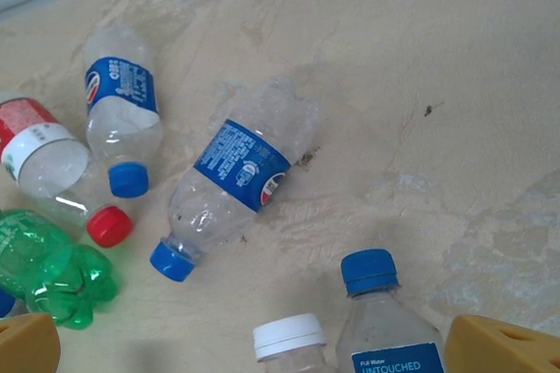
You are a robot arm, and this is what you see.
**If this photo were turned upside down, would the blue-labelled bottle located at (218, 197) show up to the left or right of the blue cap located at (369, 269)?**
Right

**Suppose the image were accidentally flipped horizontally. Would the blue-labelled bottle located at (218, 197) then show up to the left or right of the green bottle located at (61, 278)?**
Left

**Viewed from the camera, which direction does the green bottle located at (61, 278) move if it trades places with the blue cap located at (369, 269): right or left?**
Right

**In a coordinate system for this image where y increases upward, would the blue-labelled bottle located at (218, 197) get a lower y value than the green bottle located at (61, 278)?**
No

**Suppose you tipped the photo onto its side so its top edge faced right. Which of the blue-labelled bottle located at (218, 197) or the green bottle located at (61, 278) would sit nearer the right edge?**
The blue-labelled bottle

